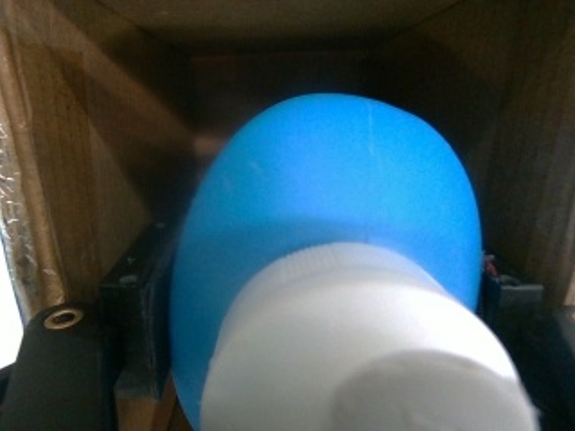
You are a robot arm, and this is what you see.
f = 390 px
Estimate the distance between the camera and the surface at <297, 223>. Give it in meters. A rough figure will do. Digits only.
0.07

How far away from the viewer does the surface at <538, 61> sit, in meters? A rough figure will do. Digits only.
0.08

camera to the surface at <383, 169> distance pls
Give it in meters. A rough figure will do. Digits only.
0.07

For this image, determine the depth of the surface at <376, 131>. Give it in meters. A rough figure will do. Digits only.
0.07

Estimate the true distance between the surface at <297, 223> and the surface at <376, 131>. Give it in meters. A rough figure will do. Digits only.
0.02

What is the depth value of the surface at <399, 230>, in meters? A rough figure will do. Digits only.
0.07

